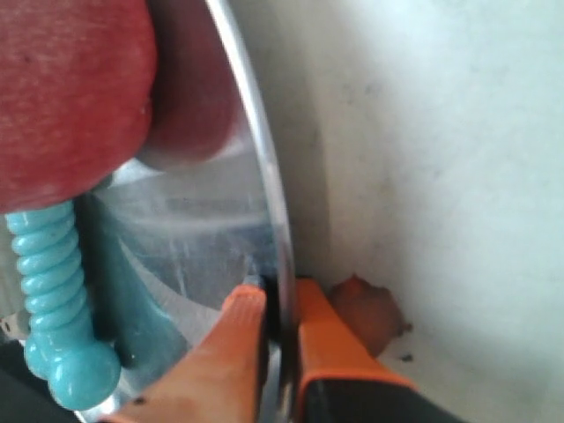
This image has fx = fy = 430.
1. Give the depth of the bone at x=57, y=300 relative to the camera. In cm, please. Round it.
approximately 16 cm
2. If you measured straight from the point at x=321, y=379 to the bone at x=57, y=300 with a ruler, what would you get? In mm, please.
approximately 127 mm
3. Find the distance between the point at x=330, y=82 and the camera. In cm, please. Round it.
approximately 10 cm
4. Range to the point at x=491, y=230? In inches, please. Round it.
approximately 3 in
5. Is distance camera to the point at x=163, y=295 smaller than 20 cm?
yes
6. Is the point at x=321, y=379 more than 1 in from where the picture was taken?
yes
